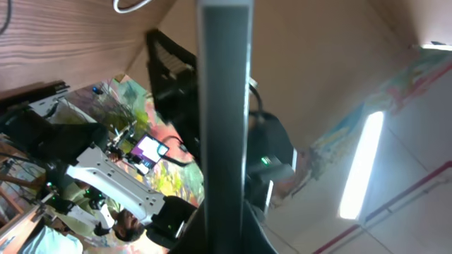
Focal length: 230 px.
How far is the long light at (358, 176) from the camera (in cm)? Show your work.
Real size ≈ 102.5 cm
Endpoints: (347, 219), (376, 112)
Size in the image = √((376 − 347)² + (219 − 112)²) = 111 px
Depth = focal length × real size / size in the image = 230 × 102.5 / 111 = 212.4 cm
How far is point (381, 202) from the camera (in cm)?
218.9
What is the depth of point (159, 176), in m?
2.87
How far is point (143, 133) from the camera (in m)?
2.55
